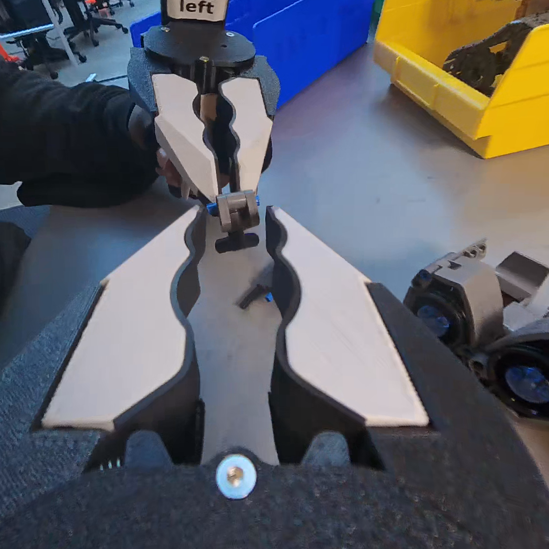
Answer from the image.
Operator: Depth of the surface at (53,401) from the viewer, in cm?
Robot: 6.4 cm.
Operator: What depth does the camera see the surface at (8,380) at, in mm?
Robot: 66 mm.
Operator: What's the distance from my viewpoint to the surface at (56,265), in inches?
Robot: 11.4 in.
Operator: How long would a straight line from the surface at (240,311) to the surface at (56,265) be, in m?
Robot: 0.175 m.
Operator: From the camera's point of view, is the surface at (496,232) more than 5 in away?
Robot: Yes.
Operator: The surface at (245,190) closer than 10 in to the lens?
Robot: Yes.
